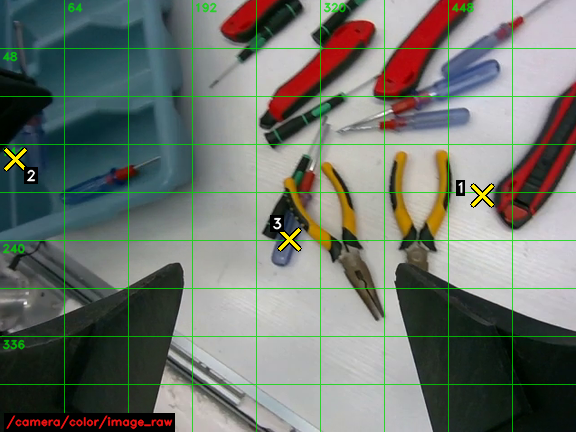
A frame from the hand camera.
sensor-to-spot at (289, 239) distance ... 373 mm
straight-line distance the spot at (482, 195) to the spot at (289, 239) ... 191 mm
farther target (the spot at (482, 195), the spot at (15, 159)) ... the spot at (15, 159)
